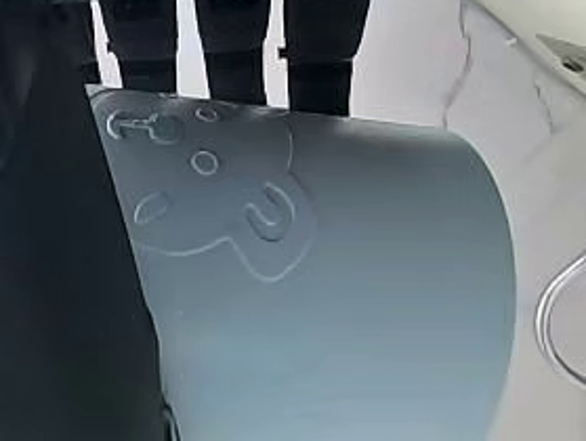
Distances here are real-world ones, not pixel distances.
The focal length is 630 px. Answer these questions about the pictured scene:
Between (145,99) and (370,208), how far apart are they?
1.67 inches

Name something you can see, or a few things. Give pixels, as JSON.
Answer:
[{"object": "cup", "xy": [330, 307]}]

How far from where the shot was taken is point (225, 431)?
10.1 cm

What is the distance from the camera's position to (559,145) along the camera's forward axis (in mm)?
882

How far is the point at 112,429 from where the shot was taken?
0.08 m

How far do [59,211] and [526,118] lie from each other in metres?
0.86

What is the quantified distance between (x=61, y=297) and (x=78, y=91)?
0.082ft

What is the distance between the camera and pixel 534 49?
81.0cm

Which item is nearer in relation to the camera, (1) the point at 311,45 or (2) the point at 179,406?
(2) the point at 179,406

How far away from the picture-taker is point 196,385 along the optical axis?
9.8cm

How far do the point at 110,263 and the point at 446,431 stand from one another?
6.2cm

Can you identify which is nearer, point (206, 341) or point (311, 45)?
point (206, 341)

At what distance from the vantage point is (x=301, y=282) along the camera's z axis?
104mm

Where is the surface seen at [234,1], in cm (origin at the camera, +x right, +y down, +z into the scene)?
(-1.2, -4.6, 12.9)

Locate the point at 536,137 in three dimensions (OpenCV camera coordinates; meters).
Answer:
(0.294, -0.107, 0.873)

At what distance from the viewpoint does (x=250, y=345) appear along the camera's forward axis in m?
0.10

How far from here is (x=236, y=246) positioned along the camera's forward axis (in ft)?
0.34
